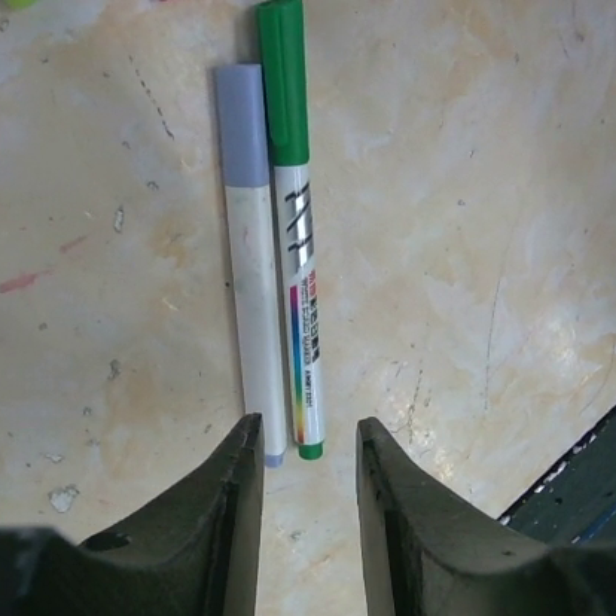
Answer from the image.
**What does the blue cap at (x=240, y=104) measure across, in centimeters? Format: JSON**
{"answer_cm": 1.2}

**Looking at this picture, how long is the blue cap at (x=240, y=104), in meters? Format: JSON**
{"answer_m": 0.030}

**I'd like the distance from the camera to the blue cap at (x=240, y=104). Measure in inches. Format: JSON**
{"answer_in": 5.9}

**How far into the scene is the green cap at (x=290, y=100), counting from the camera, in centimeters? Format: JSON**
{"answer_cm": 15.4}

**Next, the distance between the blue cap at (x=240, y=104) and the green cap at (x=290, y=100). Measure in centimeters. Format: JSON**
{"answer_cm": 1.4}

